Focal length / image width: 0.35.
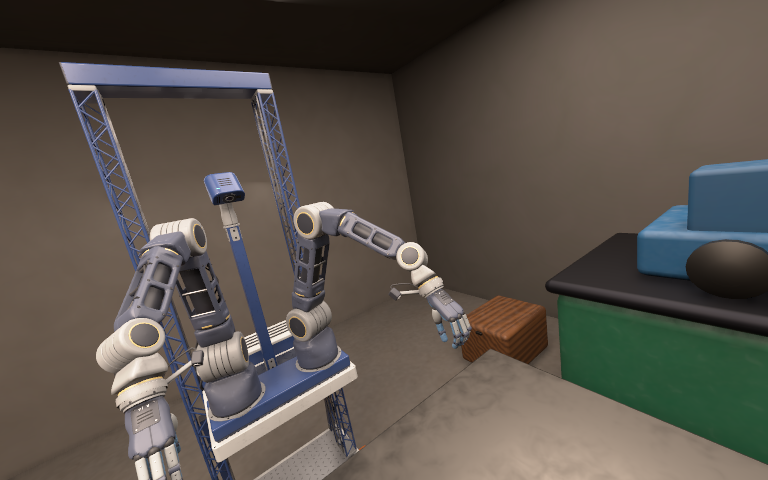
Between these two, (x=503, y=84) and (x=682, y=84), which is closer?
(x=682, y=84)

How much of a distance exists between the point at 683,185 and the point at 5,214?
423.6 cm

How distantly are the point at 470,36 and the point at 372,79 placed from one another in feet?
3.861

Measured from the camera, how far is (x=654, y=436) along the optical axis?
27.83 inches

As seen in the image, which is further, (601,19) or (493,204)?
(493,204)

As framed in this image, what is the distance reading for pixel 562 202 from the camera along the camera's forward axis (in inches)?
92.88

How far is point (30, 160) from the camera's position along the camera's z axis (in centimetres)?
191.0

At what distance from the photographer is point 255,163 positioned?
8.859 feet

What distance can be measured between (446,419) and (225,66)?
302.6 cm

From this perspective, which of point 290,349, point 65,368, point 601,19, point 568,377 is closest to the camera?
point 290,349

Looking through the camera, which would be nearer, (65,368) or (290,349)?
(290,349)

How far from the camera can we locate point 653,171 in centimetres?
187.7

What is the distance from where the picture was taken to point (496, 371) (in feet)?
3.333

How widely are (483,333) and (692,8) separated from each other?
2192 mm

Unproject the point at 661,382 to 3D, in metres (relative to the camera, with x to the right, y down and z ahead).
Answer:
(0.964, 0.495, 1.018)

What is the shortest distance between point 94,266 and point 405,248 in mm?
2566

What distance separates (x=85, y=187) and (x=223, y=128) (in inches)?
41.00

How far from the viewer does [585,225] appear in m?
2.270

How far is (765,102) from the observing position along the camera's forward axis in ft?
4.843

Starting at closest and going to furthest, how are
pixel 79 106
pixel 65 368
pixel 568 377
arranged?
pixel 79 106 → pixel 568 377 → pixel 65 368

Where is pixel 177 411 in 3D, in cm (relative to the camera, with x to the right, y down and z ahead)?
(-163.1, 135.4, 231.5)

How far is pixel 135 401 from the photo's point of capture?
0.454 metres

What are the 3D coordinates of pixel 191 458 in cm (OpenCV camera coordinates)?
(-121.4, 137.8, 184.8)
